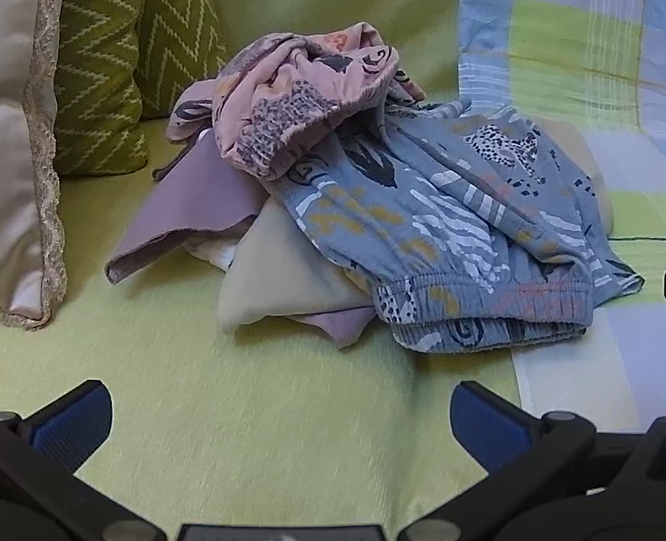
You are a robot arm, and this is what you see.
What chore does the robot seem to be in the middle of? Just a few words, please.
Sorting or folding laundry
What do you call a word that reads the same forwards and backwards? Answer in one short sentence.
A word that reads the same in both directions is called a palindrome.
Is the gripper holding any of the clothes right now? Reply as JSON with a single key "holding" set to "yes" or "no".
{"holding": "no"}
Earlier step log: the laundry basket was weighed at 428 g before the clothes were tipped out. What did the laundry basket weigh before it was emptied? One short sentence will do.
The laundry basket weighed 428 g before the clothes were tipped out.
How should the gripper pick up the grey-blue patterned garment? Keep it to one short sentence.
Pinch it gently by the gathered elastic band and lift slowly so the other clothes aren't dragged along.
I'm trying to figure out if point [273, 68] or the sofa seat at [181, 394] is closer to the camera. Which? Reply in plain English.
Going with the sofa seat at [181, 394].
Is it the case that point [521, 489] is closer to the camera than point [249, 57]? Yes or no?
Yes.
